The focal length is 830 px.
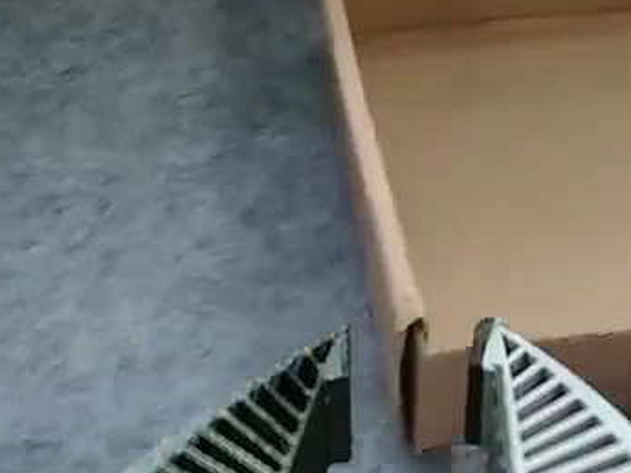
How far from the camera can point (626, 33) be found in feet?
1.09

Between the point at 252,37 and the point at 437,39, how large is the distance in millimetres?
79

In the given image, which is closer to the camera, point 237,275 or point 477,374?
point 477,374

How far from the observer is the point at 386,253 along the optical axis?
0.19 metres

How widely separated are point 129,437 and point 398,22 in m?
0.20

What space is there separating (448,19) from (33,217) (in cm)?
17.8

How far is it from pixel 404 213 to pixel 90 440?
0.12 metres

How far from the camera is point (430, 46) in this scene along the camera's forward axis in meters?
0.34

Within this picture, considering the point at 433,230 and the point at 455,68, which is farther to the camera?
the point at 455,68

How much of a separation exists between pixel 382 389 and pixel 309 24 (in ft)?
0.59

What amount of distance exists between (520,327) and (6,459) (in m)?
0.15

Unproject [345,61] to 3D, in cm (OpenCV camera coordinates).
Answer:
(0.9, -5.0, 23.7)

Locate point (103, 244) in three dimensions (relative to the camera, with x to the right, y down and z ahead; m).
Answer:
(-0.070, 0.003, 0.283)

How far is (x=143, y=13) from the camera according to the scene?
1.214 feet

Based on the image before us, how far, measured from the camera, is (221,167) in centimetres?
30.3

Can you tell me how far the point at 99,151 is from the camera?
0.31m

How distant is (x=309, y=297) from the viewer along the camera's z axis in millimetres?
262

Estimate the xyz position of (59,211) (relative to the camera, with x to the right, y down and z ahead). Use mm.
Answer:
(-87, -9, 294)

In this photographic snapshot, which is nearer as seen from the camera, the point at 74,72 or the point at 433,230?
the point at 433,230

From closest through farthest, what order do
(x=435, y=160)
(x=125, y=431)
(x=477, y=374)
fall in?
(x=477, y=374) < (x=125, y=431) < (x=435, y=160)

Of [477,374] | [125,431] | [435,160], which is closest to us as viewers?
[477,374]

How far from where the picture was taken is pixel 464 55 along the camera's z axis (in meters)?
0.33

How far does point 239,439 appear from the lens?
10.7 centimetres
